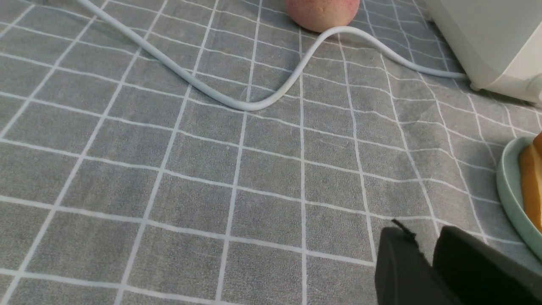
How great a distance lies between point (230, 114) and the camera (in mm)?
295

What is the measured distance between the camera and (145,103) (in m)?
0.273

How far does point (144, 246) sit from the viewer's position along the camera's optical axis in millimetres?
201

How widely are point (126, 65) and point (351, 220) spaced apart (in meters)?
0.203

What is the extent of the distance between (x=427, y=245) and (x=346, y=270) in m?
0.067

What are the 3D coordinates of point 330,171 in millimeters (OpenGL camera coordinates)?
(43, -11, -290)

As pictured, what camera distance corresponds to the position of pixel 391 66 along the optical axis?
42.6 cm

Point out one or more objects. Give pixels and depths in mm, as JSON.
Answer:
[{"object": "plate", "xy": [510, 190], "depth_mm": 305}]

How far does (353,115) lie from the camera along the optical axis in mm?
352

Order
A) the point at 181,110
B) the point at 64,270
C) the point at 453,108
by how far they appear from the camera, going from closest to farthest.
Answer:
the point at 64,270 < the point at 181,110 < the point at 453,108

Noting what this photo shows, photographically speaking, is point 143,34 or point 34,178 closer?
point 34,178

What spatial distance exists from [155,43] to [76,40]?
5.9 centimetres

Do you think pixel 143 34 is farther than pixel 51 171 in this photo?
Yes

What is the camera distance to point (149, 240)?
205 mm

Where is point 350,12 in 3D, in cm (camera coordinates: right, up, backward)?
(8.1, 15.2, -40.4)

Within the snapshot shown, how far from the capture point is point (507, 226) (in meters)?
0.299

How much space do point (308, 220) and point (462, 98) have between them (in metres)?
0.264

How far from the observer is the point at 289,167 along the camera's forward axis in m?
0.279
